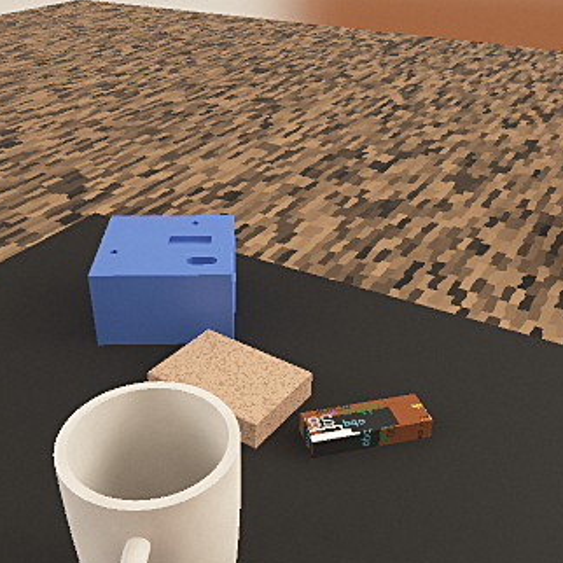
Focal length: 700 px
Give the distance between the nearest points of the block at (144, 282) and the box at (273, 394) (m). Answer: Approximately 0.01 meters
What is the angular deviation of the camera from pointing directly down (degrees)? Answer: Approximately 60°
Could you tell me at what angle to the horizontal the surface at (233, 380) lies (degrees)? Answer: Approximately 0°
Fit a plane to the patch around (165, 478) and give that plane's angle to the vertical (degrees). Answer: Approximately 4°
